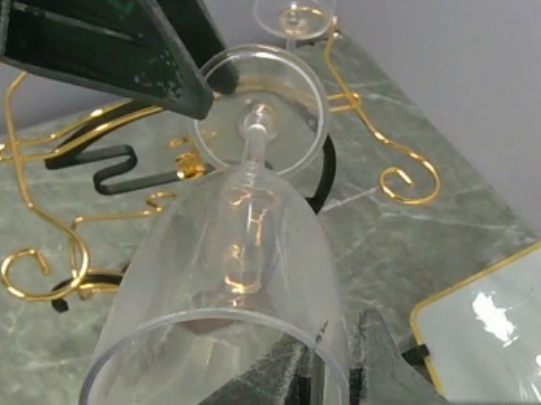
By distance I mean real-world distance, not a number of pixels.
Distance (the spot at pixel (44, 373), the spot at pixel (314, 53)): 58 centimeters
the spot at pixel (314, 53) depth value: 94 centimeters
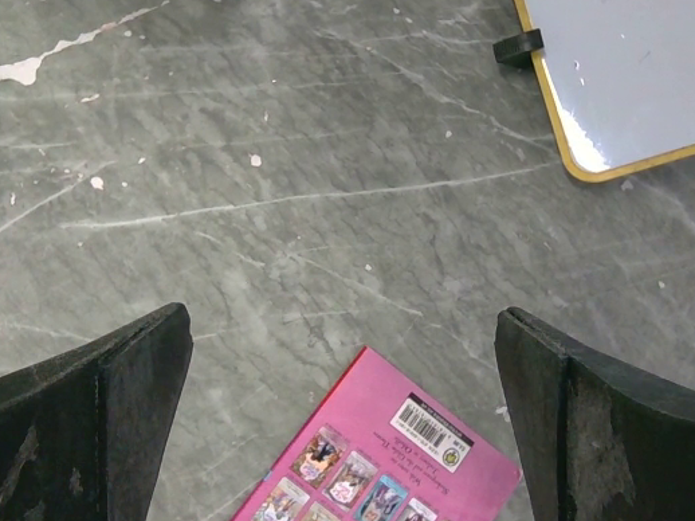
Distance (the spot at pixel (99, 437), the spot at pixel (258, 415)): 23 centimeters
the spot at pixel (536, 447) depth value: 12 centimeters
